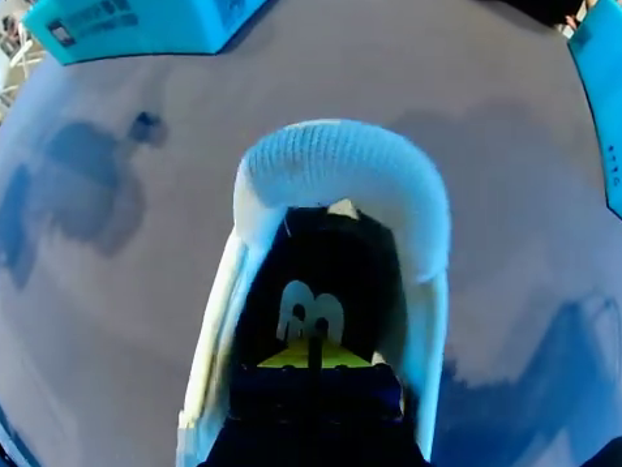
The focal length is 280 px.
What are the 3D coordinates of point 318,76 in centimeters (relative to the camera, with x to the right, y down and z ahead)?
(0.5, -12.1, 18.7)

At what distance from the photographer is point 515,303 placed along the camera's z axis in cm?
14.4

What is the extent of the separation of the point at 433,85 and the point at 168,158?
213mm

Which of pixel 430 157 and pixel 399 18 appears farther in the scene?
pixel 399 18

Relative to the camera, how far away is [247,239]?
0.07 meters

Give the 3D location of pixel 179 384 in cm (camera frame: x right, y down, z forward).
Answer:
(-8.8, 9.9, 14.7)

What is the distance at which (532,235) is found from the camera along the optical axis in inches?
6.01

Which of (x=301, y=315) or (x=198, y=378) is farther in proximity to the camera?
(x=301, y=315)

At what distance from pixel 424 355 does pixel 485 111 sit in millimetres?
205

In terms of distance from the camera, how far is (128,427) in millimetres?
140

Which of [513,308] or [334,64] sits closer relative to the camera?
[513,308]

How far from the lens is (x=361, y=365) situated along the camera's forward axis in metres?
0.08

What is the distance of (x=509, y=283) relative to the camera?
14.8 centimetres

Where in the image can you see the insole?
[340, 253]

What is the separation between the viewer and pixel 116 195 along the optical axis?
0.585 ft

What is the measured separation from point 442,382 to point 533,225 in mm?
131

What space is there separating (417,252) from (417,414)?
0.05 meters

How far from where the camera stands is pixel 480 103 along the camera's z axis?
0.18 meters
